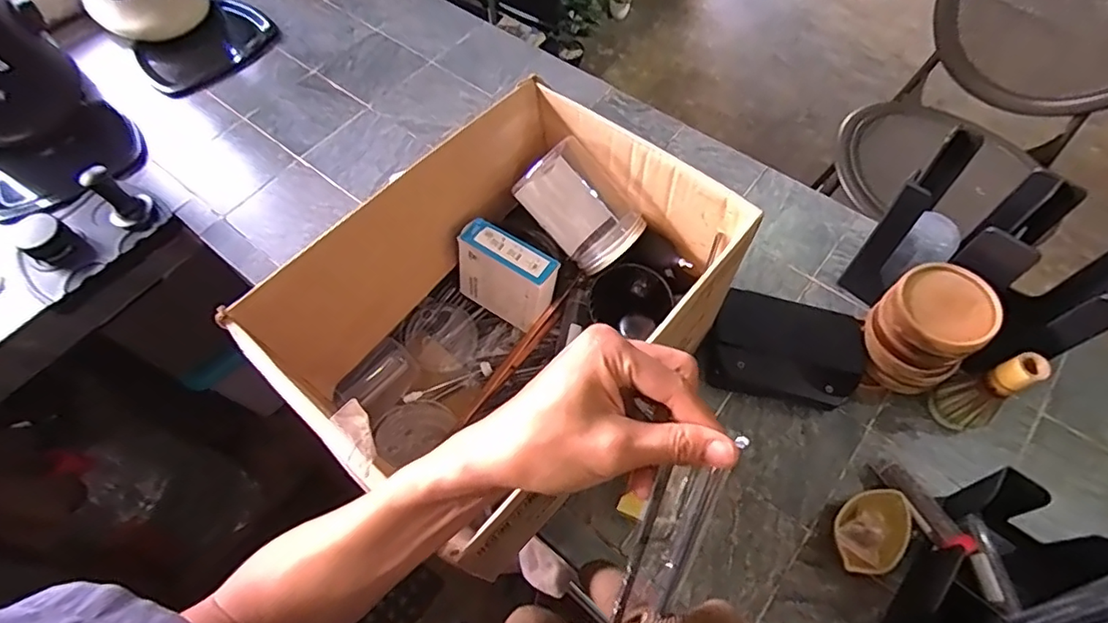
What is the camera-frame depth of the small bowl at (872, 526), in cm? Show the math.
Edge pixels: (872, 489), (872, 575)
True size across the line of sight ~ 9.0 cm
Size in pixels = 575 - 489 = 86 px
Focal length ~ 560 px
Depth = focal length * true size / size in pixels = 560 * 9.0 / 86 = 58.6 cm
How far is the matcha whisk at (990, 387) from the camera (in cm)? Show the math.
Edge pixels: (930, 416), (1051, 367)
True size across the line of sight ~ 14.2 cm
Size in pixels = sqrt((1051 - 930)**2 + (416 - 367)**2) = 131 px
Depth = focal length * true size / size in pixels = 560 * 14.2 / 131 = 60.7 cm
